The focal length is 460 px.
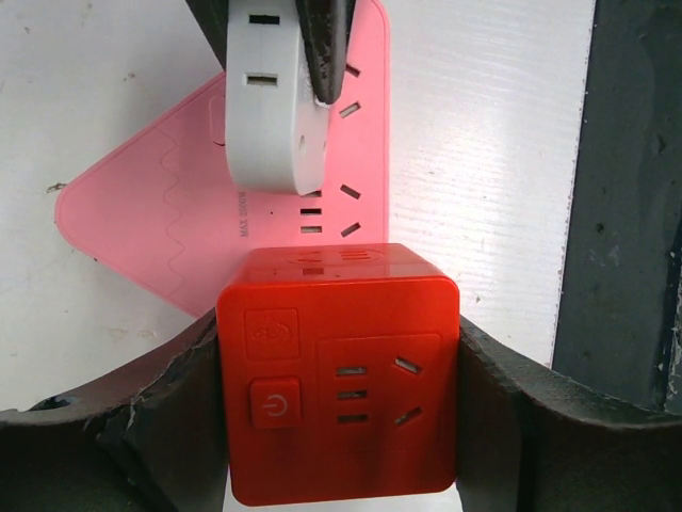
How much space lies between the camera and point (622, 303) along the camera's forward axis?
22.3 cm

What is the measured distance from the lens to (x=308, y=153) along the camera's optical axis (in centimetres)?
12.5

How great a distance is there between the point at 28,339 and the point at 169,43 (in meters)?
0.144

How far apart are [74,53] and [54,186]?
5.9 cm

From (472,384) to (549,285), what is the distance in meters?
0.138

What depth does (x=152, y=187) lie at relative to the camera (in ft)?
0.519

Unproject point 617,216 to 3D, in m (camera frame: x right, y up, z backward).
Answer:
(0.137, 0.020, -0.226)

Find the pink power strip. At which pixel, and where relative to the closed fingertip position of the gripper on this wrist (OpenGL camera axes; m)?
(145, 229), offset (-0.068, 0.029, -0.011)

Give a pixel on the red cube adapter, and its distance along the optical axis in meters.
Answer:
[337, 351], 0.112 meters

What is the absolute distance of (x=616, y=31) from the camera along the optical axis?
229mm

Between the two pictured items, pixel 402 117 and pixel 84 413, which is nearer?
pixel 84 413

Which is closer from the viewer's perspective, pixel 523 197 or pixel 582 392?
pixel 582 392

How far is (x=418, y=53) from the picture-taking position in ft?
0.717

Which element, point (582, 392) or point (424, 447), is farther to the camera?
point (424, 447)

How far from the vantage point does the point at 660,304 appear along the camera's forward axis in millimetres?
225

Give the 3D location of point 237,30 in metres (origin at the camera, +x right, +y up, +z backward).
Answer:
(-0.023, 0.050, -0.102)

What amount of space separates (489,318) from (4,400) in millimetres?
216

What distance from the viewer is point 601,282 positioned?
8.79 inches

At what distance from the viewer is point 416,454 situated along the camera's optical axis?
0.385 feet
